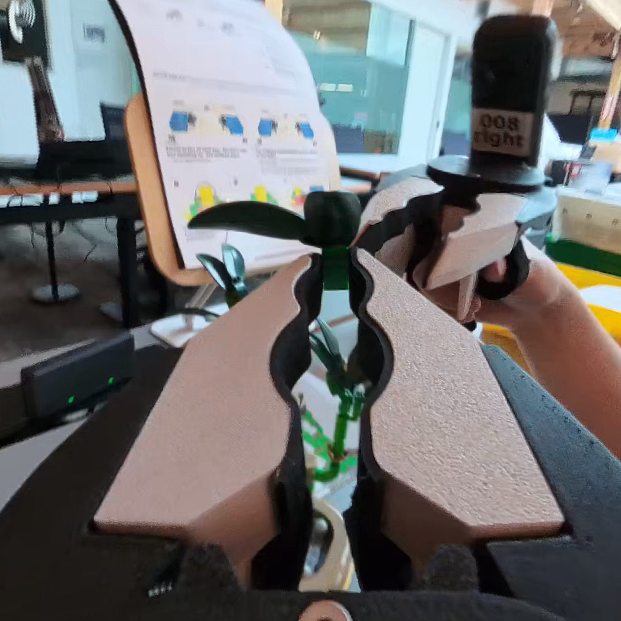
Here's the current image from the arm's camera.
(1) How far is pixel (x=4, y=172) away from pixel (x=178, y=398), in cm? Reply in plain English.
Solution: ~184.2 cm
(2) Pixel (x=51, y=295) and pixel (x=174, y=519): which of them is farther from the lens? Reply in plain English.
Solution: Pixel (x=51, y=295) is farther.
(3) closest to cam between pixel (x=331, y=260) and pixel (x=542, y=309)? Reply in plain English.
Solution: Pixel (x=331, y=260), I think.
(4) Need depth of pixel (x=4, y=172) from the camera. (Unit: cm) Reply in plain English.
Solution: Its depth is about 159.6 cm.
(5) I need to know which of pixel (x=178, y=398) and pixel (x=216, y=92) is farther from the camera. Reply in plain English.
Solution: I'd go with pixel (x=216, y=92).
